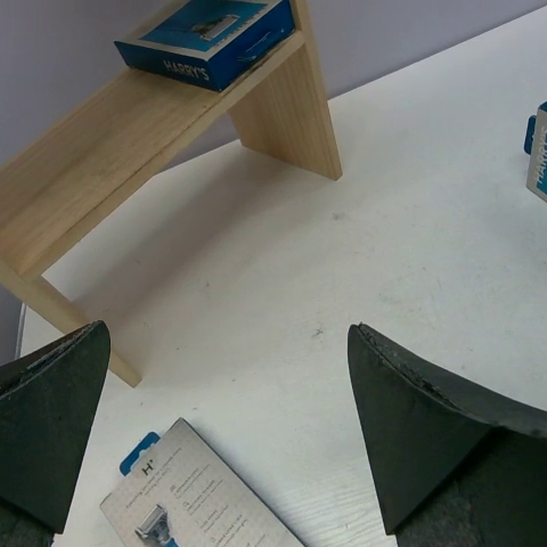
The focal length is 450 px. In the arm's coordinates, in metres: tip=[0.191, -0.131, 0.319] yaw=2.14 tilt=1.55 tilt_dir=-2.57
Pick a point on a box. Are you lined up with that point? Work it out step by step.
Box: at (199, 42)
Going straight down, the gripper lands at: (354, 512)
Error right in the image ≈ -0.068 m
Error up in the image ≈ 0.380 m
Image right, in the arm's axes = (cos(yaw), sin(yaw)) = (cos(2.14), sin(2.14)) = (-0.539, 0.842)
Image up, in the arm's axes = (-sin(yaw), cos(yaw)) = (-0.842, -0.539)
Move = error right × image right + error up × image up = -0.068 × (-0.539, 0.842) + 0.380 × (-0.842, -0.539) = (-0.283, -0.262) m
New position = tip + move = (0.191, -0.131) + (-0.283, -0.262) = (-0.092, -0.393) m
Distance to move = √((-0.283)² + (-0.262)²) = 0.386 m
Lined up (within 0.02 m)? 0.386 ≥ 0.02, so no
